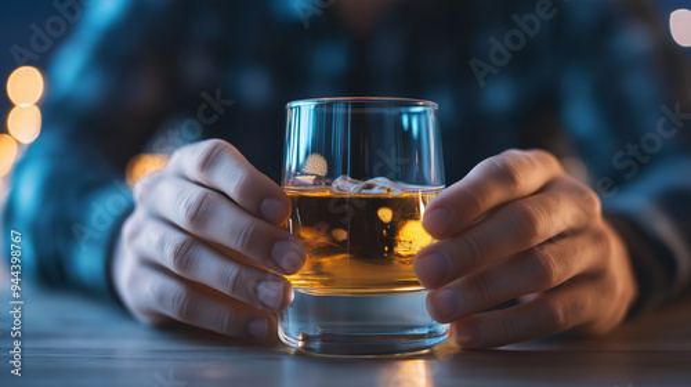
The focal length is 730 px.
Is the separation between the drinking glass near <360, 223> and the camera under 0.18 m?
nope

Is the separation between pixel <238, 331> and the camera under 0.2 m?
nope

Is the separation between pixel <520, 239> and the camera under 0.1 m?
nope

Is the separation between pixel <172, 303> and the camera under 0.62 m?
yep

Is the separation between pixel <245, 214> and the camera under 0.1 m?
nope

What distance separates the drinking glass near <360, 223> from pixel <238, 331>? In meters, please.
0.082 m

